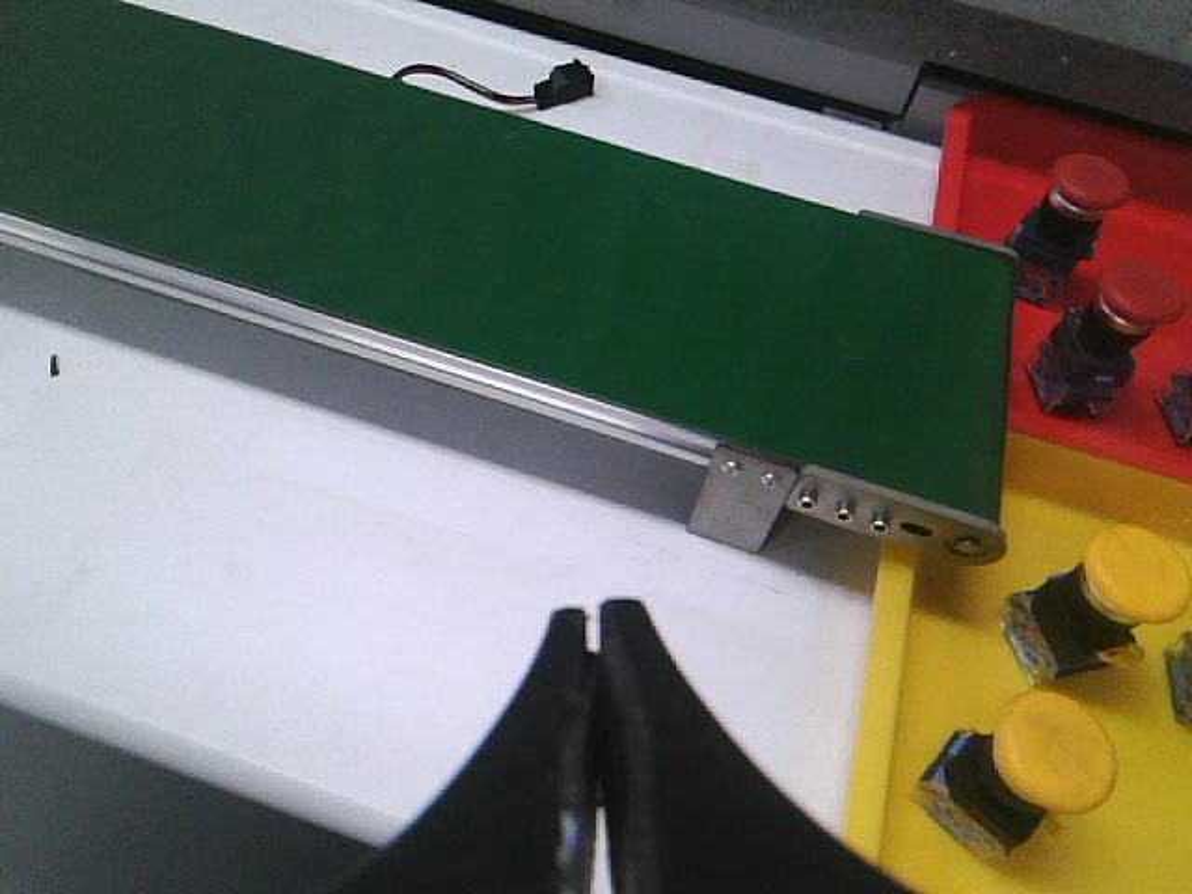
1. Would the red button at (1090, 181) go between two walls 20 millimeters apart? Reply YES or NO.
NO
2. Give the depth of the red button at (1090, 181) relative to the camera.
452 millimeters
